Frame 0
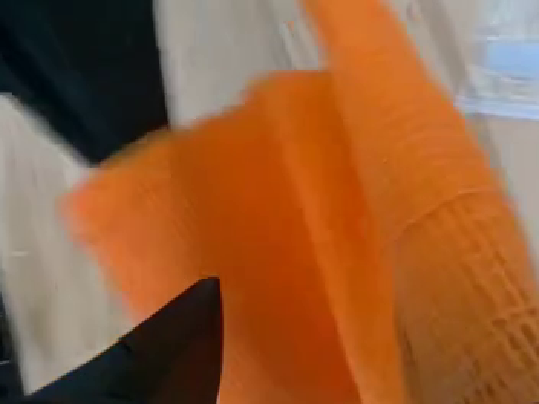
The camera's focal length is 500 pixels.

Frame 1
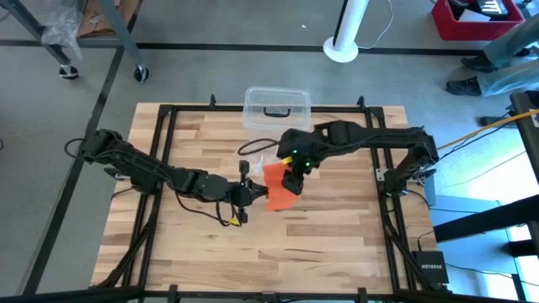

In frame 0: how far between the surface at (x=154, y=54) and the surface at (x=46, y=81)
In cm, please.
2.8
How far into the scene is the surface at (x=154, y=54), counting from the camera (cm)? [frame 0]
12.8
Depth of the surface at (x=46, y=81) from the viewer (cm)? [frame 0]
12.7
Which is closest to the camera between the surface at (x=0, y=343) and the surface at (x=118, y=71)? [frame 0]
surface at (x=118, y=71)
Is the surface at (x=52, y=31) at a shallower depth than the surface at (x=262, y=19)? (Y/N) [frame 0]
Y
